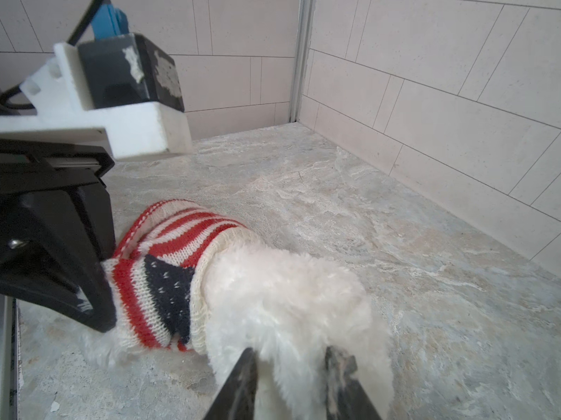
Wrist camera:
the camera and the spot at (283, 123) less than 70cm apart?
no
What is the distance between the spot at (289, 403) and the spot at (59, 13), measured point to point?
approx. 69.0cm
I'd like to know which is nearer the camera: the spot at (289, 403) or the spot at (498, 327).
the spot at (289, 403)
